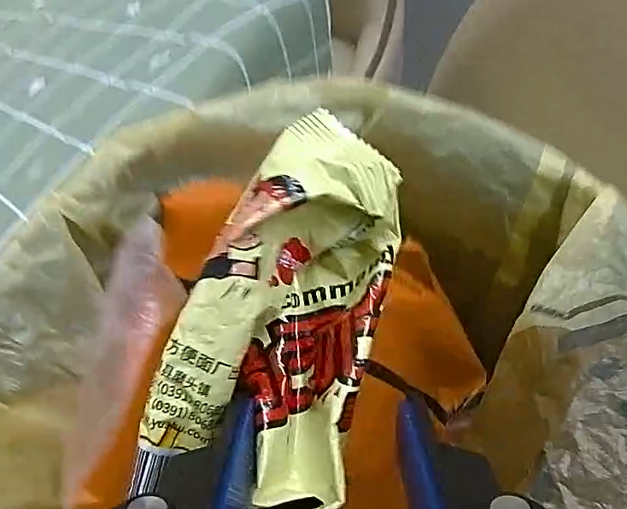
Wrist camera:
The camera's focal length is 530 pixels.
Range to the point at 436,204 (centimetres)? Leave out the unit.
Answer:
16.8
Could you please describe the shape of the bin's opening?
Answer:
The bin's opening is round, with a curved rim.
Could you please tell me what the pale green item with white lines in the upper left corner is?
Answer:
A checked tablecloth
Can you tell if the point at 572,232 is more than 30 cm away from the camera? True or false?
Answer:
False.
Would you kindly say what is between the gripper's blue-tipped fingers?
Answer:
A pale yellow and red wrapper
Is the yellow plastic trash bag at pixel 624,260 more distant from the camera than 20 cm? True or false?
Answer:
False.
